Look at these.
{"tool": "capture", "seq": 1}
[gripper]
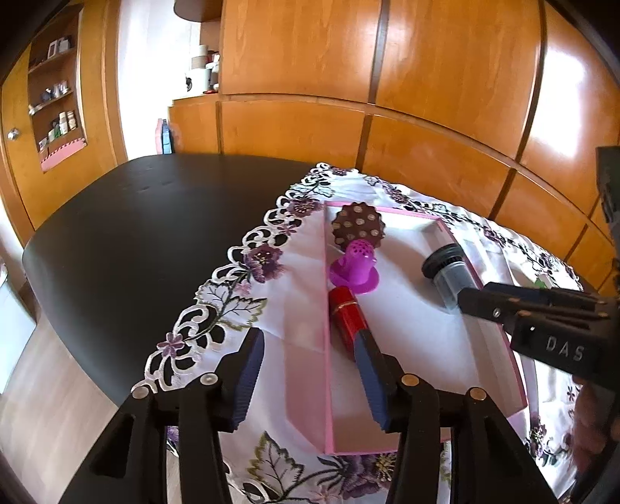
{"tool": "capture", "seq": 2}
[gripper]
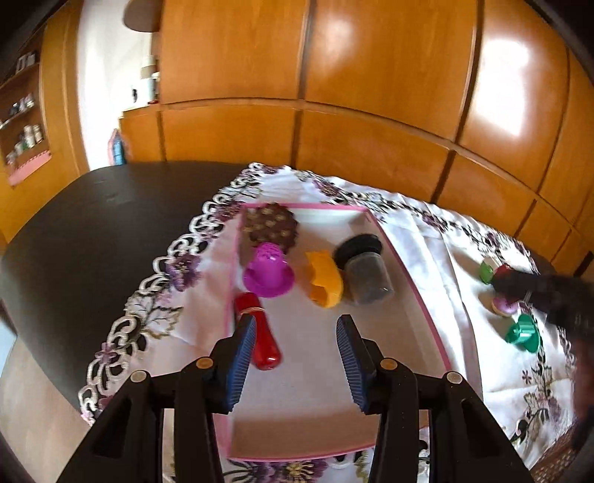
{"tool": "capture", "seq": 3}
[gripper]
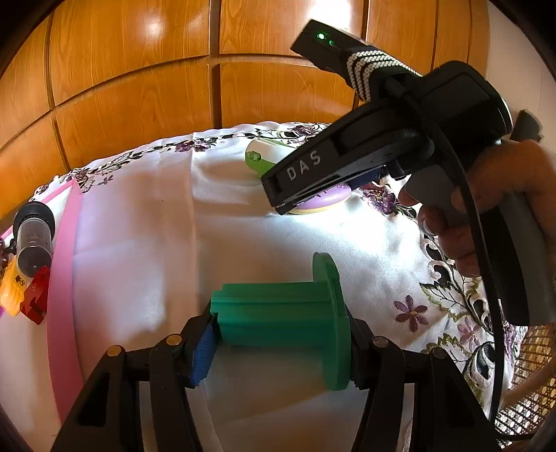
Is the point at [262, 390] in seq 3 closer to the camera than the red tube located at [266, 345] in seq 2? yep
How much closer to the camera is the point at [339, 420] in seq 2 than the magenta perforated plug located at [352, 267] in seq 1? 0.092 m
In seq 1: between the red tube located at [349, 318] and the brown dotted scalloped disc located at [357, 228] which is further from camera the brown dotted scalloped disc
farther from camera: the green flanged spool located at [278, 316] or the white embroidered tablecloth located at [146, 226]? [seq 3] the white embroidered tablecloth
